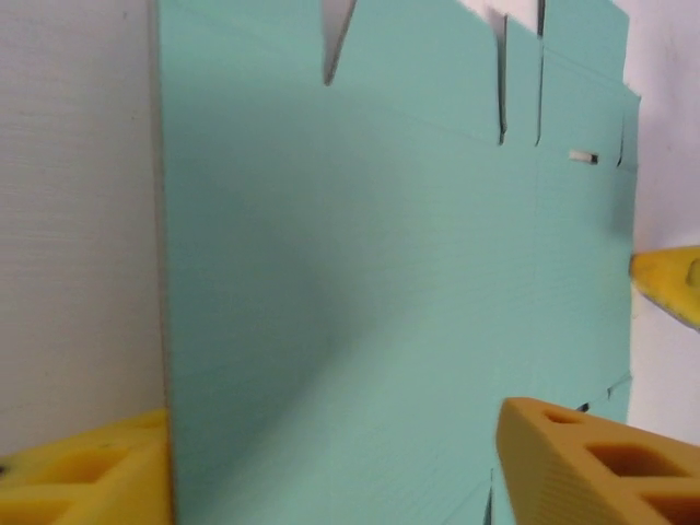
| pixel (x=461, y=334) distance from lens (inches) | 6.3 |
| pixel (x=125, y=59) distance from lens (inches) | 3.5 |
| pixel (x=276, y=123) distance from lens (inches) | 4.0 |
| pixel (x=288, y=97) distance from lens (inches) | 4.1 |
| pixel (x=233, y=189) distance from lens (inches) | 3.7 |
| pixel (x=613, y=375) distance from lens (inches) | 11.2 |
